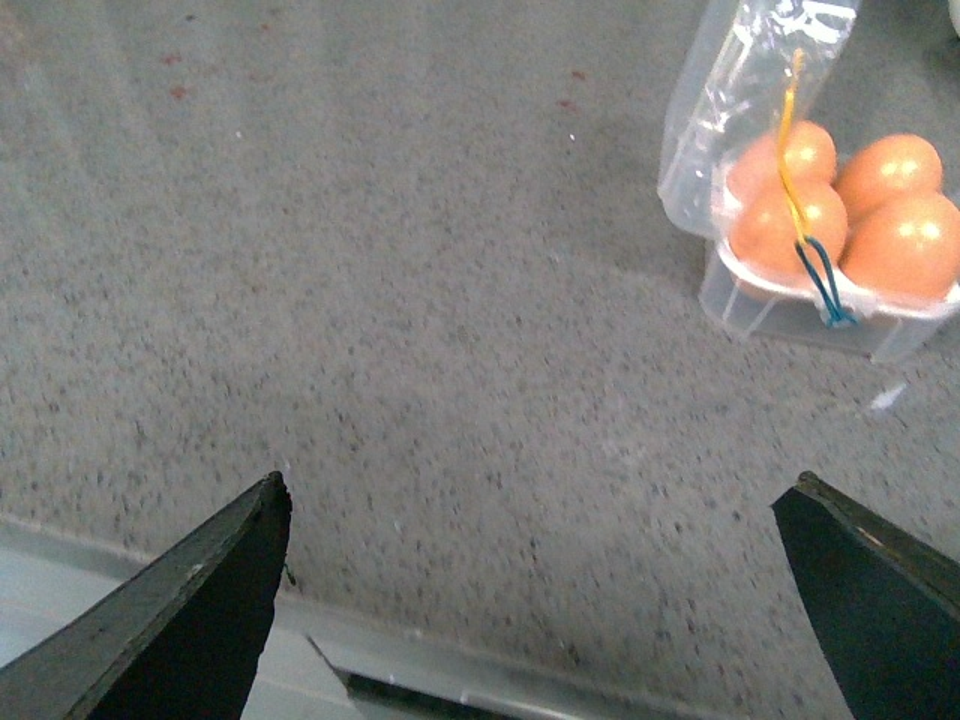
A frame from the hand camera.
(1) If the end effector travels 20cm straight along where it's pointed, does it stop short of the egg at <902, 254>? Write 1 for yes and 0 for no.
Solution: 0
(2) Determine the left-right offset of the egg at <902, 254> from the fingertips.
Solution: 15.1cm right.
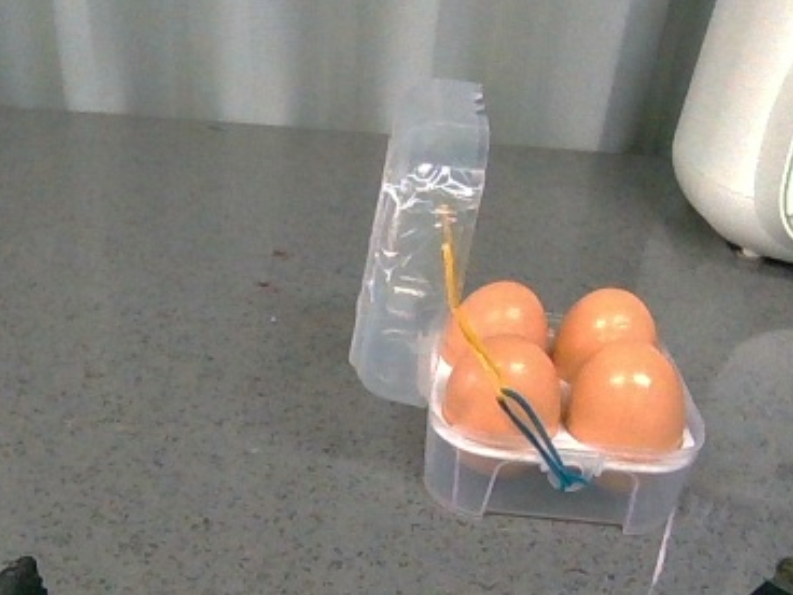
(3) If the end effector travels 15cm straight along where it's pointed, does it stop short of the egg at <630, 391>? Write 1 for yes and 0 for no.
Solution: 1
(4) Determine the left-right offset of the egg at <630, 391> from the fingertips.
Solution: 9.9cm right.
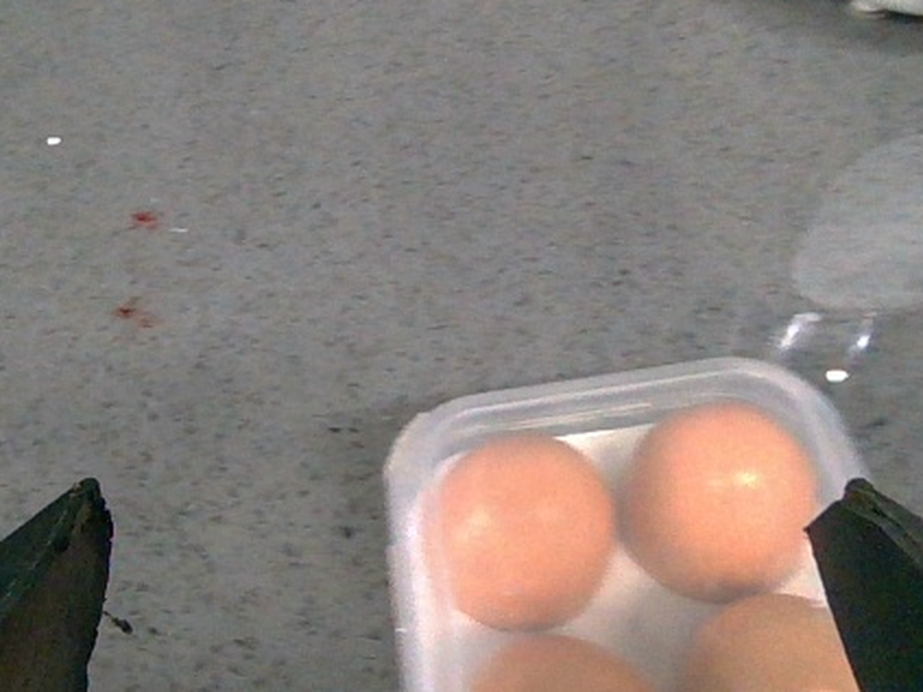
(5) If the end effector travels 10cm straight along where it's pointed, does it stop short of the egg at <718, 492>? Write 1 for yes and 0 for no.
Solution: 0
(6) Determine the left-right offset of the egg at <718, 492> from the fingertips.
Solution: 6.1cm right.
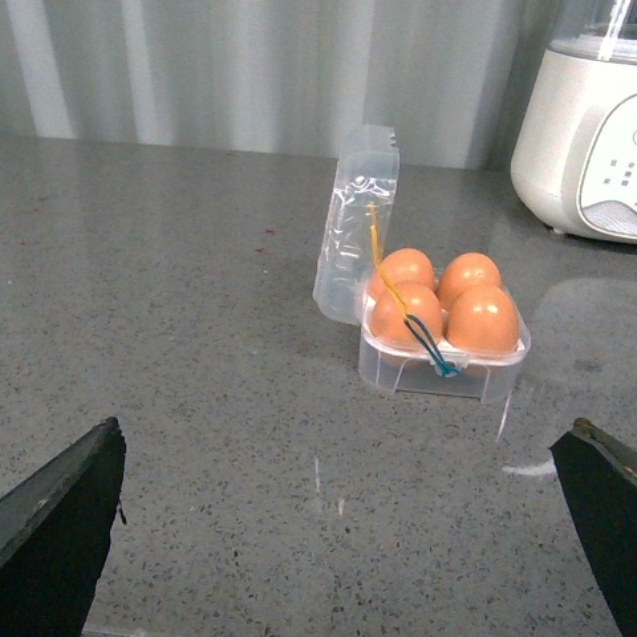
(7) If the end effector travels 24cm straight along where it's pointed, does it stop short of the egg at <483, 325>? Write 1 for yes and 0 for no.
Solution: 0
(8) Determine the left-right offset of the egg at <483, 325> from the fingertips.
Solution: 9.9cm right.
